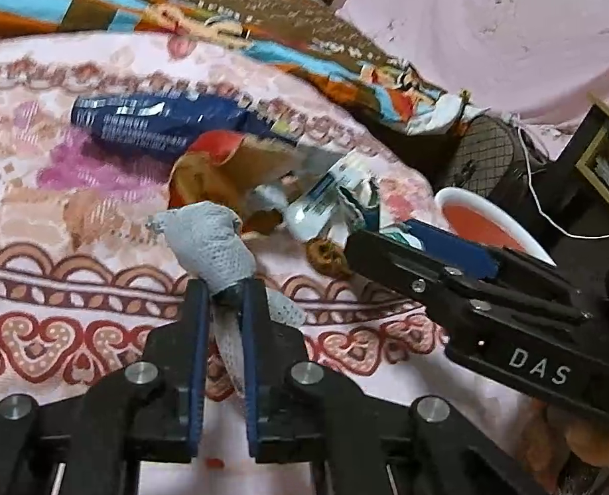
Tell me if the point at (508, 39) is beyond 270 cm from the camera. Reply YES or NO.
NO
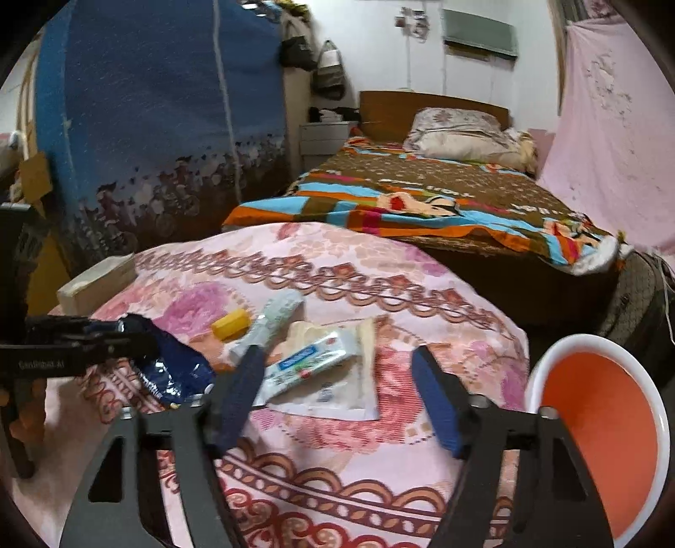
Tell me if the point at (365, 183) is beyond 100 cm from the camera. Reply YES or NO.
NO
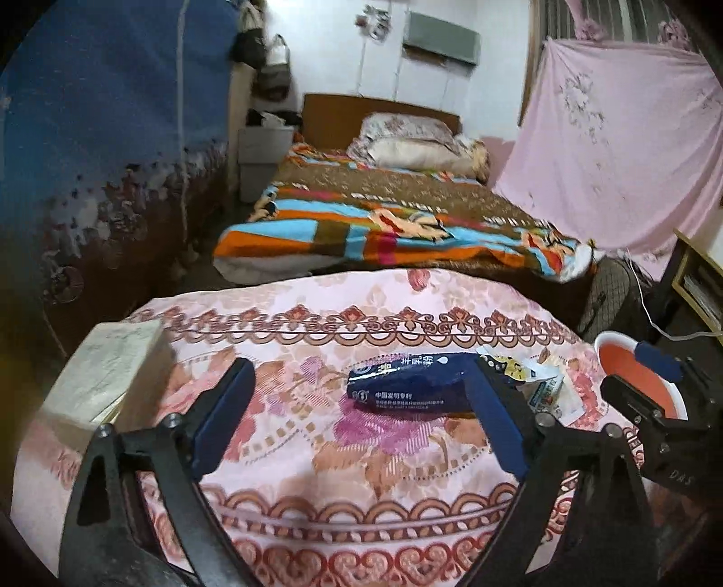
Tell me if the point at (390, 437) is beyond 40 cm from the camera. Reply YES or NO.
NO
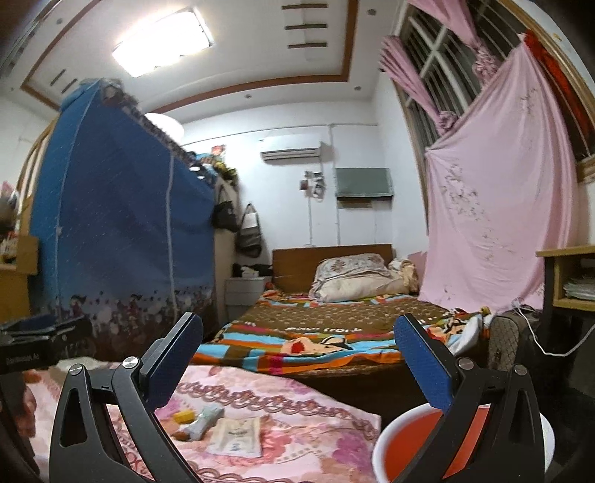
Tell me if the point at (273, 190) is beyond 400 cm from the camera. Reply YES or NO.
NO
